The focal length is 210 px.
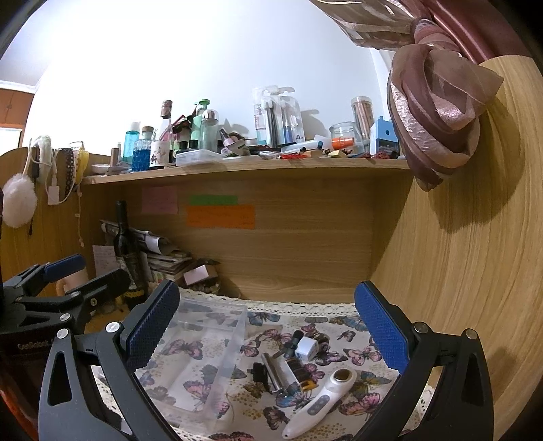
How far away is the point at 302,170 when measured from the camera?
33.8 cm

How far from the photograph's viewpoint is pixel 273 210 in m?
0.538

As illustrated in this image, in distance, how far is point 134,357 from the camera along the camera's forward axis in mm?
56

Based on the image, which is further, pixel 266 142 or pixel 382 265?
pixel 266 142

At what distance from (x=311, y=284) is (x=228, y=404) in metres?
0.389

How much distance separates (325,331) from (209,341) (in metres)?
0.244

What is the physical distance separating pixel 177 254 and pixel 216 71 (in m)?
0.577

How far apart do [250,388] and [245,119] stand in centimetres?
61.7

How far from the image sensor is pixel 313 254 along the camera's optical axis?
539 millimetres

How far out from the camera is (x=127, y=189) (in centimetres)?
60.2

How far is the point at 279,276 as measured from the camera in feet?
1.851

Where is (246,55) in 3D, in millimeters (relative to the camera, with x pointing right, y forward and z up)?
(-56, 491, 540)

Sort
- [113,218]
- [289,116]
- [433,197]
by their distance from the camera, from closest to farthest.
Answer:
[433,197]
[289,116]
[113,218]

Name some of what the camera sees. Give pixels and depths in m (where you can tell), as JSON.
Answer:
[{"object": "silver tube", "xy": [273, 371], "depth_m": 0.294}, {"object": "box", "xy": [200, 353], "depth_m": 0.335}, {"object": "tied curtain", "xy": [438, 102]}, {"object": "wooden wall", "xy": [458, 271]}, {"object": "white cube", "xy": [307, 348], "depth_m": 0.325}, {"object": "dark-banded cylinder", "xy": [299, 368], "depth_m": 0.297}]

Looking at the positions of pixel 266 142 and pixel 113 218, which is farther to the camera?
pixel 113 218

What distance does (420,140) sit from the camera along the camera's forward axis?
130 millimetres

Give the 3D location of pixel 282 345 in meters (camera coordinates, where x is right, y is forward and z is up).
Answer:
(0.035, 0.370, -0.234)

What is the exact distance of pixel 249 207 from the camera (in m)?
0.546
